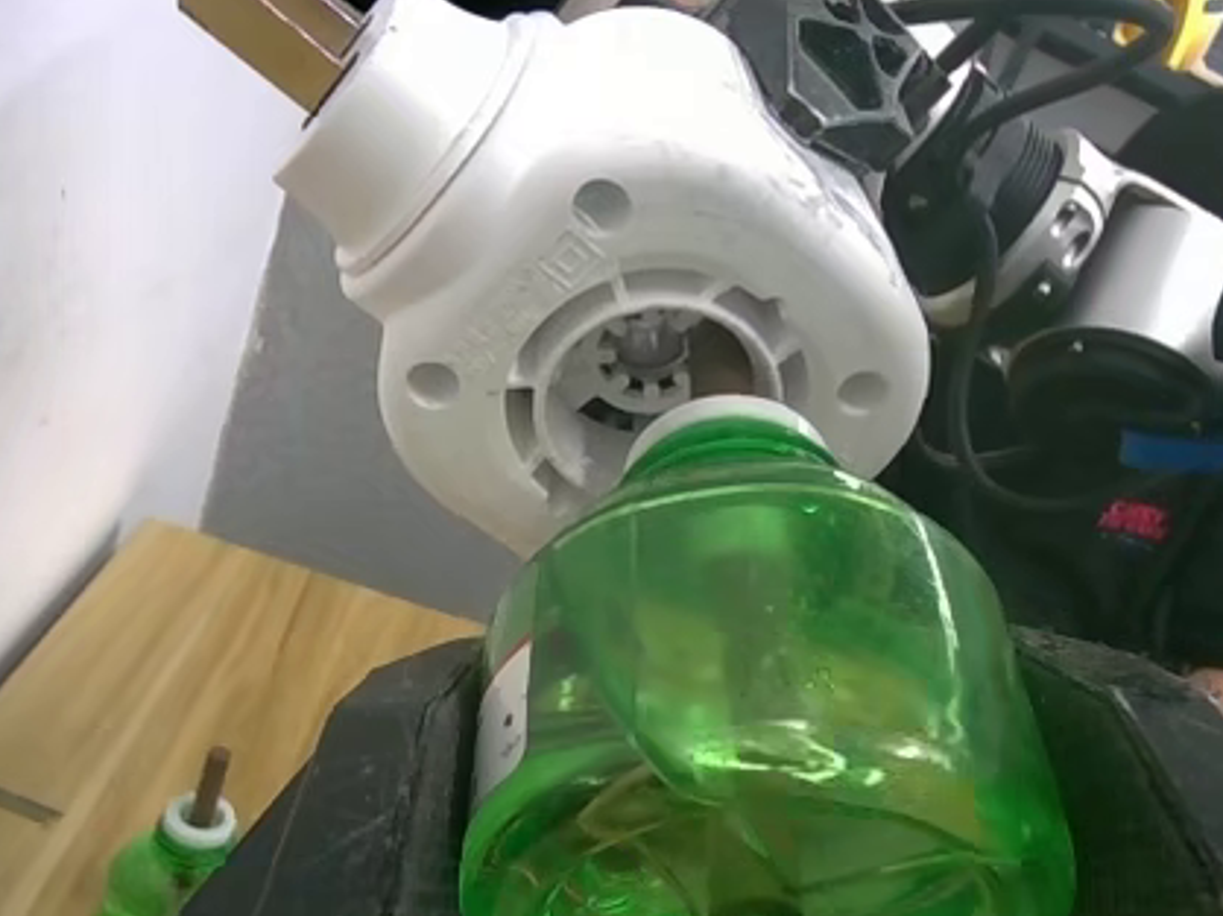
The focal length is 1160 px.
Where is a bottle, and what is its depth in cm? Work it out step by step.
Pixel: (768, 832)
Endpoints: (481, 724), (1034, 724)
Apparent size = 1034 − 481 = 553 px
True size ≈ 3.7 cm
Depth = focal length × true size ÷ apparent size = 1160 × 3.7 ÷ 553 = 7.8 cm
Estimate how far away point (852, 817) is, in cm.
6.8
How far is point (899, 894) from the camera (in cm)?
7.5
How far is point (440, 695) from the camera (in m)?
0.081
